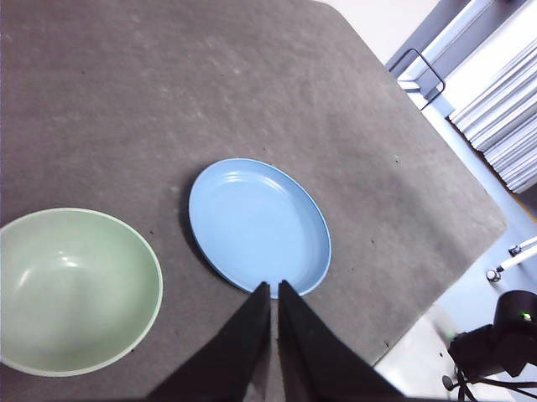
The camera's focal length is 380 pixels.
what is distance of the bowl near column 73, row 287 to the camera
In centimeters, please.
about 34.8 cm
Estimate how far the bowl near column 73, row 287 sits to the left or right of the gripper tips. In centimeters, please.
left by 18.4 cm
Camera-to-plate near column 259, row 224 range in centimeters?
about 49.6 cm
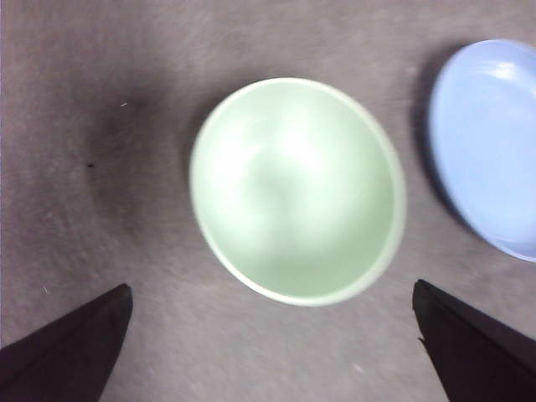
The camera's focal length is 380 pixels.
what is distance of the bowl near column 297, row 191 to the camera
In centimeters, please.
about 28.9 cm
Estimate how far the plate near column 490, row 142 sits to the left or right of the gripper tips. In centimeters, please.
right by 19.6 cm
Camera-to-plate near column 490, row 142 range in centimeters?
about 34.8 cm
